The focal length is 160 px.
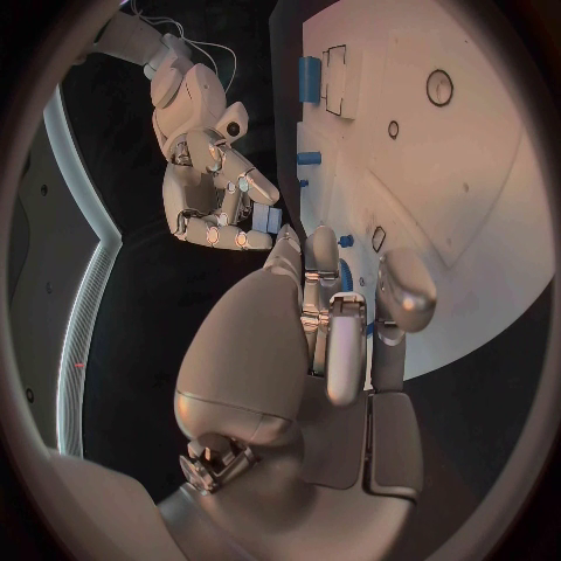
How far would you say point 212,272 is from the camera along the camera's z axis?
32.77 inches

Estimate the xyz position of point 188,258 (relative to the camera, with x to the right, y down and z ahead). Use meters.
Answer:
(-0.597, -0.106, 0.887)

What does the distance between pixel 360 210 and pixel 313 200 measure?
145mm

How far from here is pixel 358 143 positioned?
138mm

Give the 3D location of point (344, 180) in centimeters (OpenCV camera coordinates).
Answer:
(8.1, -10.6, 18.4)

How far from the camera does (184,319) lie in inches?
27.31

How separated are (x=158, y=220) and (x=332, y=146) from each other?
5.036ft

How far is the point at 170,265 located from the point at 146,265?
0.240 meters

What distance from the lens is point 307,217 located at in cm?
35.4

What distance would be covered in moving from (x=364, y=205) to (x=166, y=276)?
1.054 m

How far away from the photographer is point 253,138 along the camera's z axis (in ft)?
2.911

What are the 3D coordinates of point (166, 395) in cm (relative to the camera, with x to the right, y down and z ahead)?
(-51.9, 41.3, 51.1)

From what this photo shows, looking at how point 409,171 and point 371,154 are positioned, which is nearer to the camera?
point 409,171

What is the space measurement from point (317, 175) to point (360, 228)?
12.6 centimetres

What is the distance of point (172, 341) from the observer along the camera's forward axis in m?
0.633

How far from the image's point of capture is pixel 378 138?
0.346 feet

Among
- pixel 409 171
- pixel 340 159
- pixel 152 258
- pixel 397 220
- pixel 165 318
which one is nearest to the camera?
pixel 409 171

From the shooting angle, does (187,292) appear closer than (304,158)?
No

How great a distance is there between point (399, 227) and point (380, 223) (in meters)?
0.024

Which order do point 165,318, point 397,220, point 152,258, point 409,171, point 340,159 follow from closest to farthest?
point 409,171, point 397,220, point 340,159, point 165,318, point 152,258

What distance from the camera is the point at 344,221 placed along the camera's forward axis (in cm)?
20.9

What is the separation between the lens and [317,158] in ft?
0.692

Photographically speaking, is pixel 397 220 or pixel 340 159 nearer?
pixel 397 220
